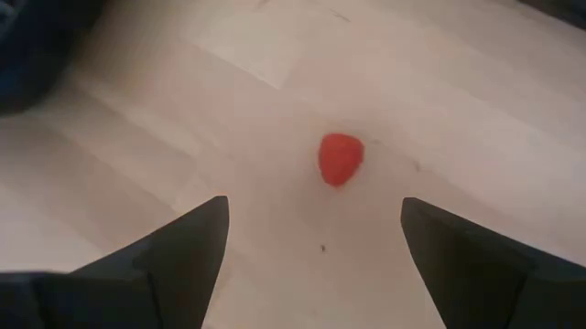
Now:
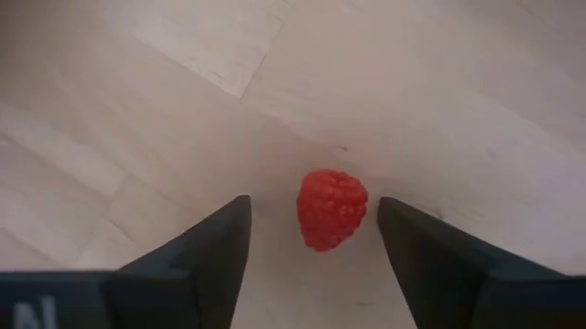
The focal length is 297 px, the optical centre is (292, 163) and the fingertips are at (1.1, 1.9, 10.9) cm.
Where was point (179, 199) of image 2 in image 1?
[239, 156]
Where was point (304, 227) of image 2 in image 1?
[322, 168]
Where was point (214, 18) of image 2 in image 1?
[261, 38]
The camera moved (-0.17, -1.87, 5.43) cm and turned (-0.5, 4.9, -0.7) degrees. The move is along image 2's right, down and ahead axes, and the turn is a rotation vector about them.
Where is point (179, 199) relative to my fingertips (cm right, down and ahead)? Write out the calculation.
In image 1: (239, 156)
Lens distortion: small
Without the rotation = (239, 156) rotated by (0.5, -4.9, 0.7) degrees = (212, 152)
Parallax in y = 152 - 199 = -47 px
Pixels from centre = 152 - 163 = -11 px
Depth = (focal length * move down - pixels from centre * move ahead) / parallax = (297 * (-1.87) - (-11) * 5.43) / (-47) = (-555.39 - (-59.73)) / (-47) = -495.66 / (-47) = 10.5 cm
Right of the camera = (x - centre x) * depth / focal length = (179 - 292) * 10.5 / 297 = -4.0 cm
Down from the camera = (y - centre y) * depth / focal length = (199 - 163) * 10.5 / 297 = 1.3 cm
Offset = (right, down, depth) - fingertips = (-4.0, 1.3, 10.5) - (1.1, 1.9, 10.9) = (-5.1, -0.6, -0.4) cm
Between the fingers? no
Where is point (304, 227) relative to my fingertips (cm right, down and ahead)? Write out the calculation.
In image 1: (322, 168)
Lens distortion: small
Without the rotation = (322, 168) rotated by (0.5, -4.9, 0.7) degrees = (296, 166)
Parallax in y = 166 - 227 = -61 px
Pixels from centre = 166 - 163 = 3 px
Depth = (focal length * move down - pixels from centre * move ahead) / parallax = (297 * (-1.87) - 3 * 5.43) / (-61) = (-555.39 - 16.29) / (-61) = -571.68 / (-61) = 9.4 cm
Right of the camera = (x - centre x) * depth / focal length = (304 - 292) * 9.4 / 297 = 0.4 cm
Down from the camera = (y - centre y) * depth / focal length = (227 - 163) * 9.4 / 297 = 2.0 cm
Offset = (right, down, depth) - fingertips = (0.4, 2.0, 9.4) - (1.1, 1.9, 10.9) = (-0.7, 0.1, -1.5) cm
Between the fingers? yes
